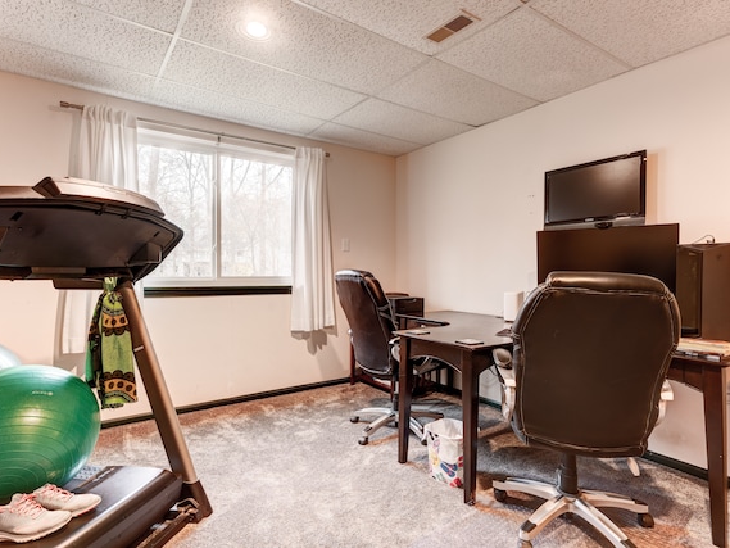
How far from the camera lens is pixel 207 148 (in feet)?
11.3

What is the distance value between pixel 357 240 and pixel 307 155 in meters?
0.93

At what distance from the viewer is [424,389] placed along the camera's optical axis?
12.1 ft

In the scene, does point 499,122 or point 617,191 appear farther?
point 499,122

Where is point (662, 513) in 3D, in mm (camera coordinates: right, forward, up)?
(1343, 1839, -1082)

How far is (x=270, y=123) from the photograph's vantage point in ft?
11.5

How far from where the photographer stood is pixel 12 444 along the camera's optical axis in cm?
142

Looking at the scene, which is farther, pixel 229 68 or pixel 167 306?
pixel 167 306

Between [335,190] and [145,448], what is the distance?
2.57 m

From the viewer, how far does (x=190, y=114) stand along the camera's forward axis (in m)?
3.31

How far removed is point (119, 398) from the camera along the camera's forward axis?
5.79 ft

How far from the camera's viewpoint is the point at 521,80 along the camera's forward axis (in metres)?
2.63

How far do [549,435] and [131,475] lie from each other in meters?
1.63

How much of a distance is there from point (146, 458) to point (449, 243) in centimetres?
276

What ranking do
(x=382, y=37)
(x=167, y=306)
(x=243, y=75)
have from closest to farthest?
(x=382, y=37) < (x=243, y=75) < (x=167, y=306)

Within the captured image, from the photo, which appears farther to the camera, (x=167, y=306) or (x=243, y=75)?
(x=167, y=306)

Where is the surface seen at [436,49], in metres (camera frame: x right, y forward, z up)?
(0.40, 2.30, 1.24)

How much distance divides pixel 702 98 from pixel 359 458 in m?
2.75

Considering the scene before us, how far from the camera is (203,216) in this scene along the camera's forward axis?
11.2 ft

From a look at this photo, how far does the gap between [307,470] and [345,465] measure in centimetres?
22

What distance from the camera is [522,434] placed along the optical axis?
1.67m

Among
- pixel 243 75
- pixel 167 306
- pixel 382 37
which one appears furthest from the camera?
pixel 167 306

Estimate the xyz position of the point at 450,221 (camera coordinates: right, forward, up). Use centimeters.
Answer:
(78, 375, 47)
